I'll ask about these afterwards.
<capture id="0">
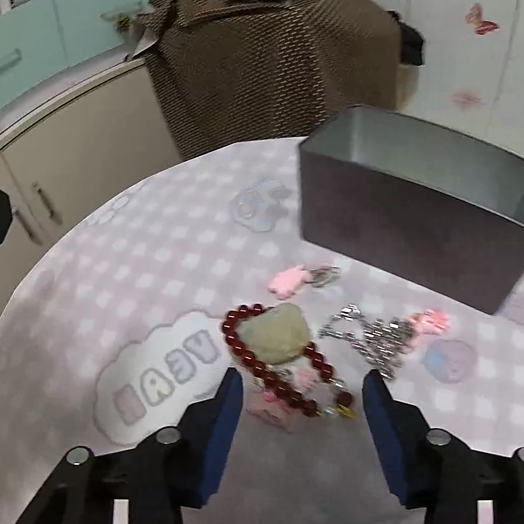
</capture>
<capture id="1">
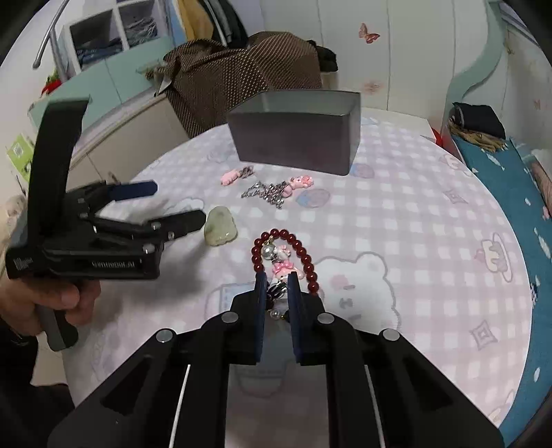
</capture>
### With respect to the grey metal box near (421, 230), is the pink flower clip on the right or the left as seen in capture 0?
Left

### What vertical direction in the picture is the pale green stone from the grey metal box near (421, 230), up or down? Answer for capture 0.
Down

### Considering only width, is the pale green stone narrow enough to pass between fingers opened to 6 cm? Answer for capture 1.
Yes

